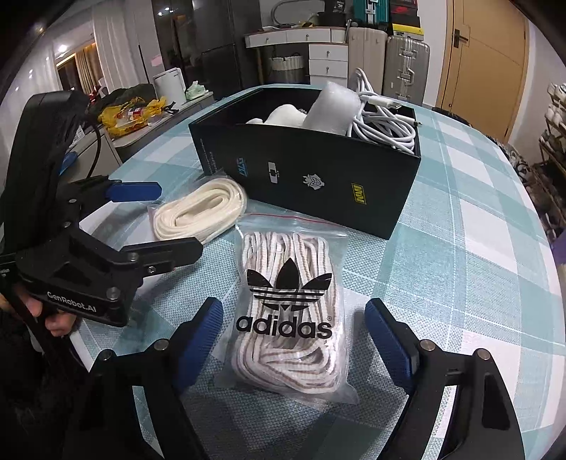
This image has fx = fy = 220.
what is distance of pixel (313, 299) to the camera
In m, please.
I'd say 0.106 m.
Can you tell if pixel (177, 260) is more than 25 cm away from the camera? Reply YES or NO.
NO
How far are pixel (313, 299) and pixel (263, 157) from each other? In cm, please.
10.9 cm or so.
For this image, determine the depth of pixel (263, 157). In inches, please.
I'd say 6.0 in.
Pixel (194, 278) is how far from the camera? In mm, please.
Depth: 150 mm.
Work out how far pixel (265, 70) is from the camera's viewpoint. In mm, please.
Roughly 1766 mm from the viewpoint.
